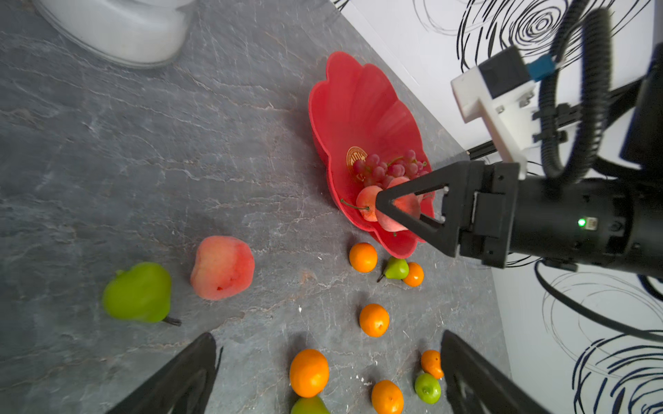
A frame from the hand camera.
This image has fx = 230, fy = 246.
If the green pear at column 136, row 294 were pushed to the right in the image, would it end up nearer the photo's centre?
yes
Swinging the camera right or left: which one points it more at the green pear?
left
